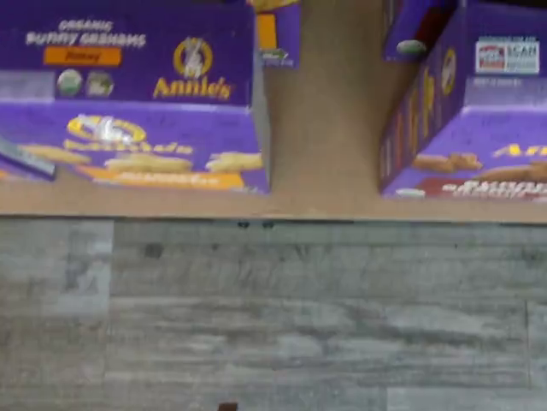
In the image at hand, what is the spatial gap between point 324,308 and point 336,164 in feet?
0.442

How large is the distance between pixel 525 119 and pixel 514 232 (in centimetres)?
27.8

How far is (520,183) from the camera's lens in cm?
32.8

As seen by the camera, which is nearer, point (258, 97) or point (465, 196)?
point (258, 97)

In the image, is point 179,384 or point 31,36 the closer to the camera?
point 31,36

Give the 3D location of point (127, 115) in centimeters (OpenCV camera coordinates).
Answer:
(-6.5, -4.2, 22.0)

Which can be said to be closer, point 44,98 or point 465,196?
point 44,98

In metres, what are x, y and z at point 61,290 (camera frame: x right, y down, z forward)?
(-0.198, 0.068, 0.469)

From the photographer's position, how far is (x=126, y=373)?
0.458 meters

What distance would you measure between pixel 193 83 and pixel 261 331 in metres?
0.296

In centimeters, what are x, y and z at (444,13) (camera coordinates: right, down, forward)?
(10.7, -13.2, 34.0)

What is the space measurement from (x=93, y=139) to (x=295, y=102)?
0.647 ft

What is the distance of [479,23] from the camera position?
210mm

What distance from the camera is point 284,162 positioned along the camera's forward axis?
41.0 cm

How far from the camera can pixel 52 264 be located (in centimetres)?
47.2

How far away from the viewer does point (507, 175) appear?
1.020 ft

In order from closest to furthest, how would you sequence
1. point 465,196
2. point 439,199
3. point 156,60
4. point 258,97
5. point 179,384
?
1. point 156,60
2. point 258,97
3. point 465,196
4. point 439,199
5. point 179,384

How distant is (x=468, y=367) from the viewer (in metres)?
0.452

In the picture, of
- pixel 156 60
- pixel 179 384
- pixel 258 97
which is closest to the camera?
pixel 156 60

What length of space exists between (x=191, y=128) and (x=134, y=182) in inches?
6.07

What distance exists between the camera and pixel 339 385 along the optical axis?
45.2 centimetres

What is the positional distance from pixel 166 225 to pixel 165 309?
0.249ft

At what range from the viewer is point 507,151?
0.263m
